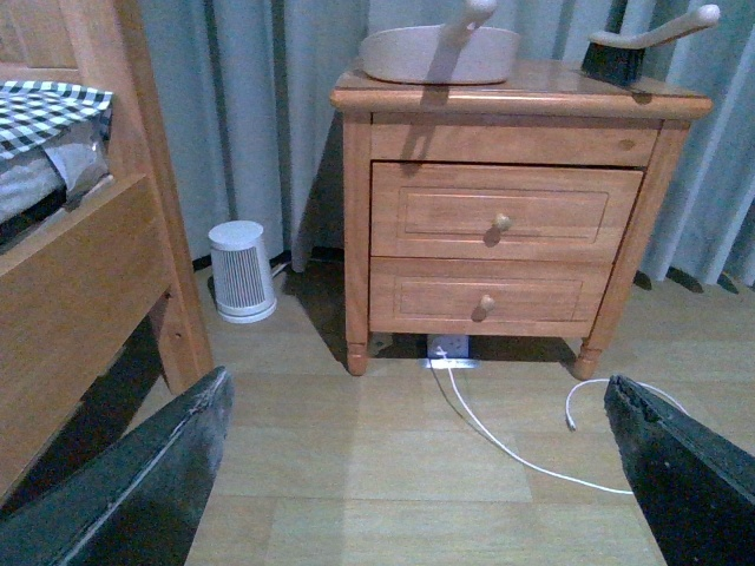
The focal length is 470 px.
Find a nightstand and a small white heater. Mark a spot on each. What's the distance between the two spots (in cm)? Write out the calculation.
Nightstand: at (509, 224), depth ≈ 68.2 cm
Small white heater: at (243, 271), depth ≈ 92.5 cm
Difference across the image ≈ 45.7 cm
Depth difference = 92.5 - 68.2 = 24.3 cm
Straight-line distance = sqrt(difference across the image^2 + depth difference^2) = sqrt(45.7^2 + 24.3^2) = 51.8 cm
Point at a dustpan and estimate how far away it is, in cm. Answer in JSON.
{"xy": [440, 52], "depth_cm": 57.9}
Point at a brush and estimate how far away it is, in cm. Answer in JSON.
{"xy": [644, 43], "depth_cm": 58.7}
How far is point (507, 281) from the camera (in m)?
0.74
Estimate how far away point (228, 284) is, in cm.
93.0
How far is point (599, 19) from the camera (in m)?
0.83
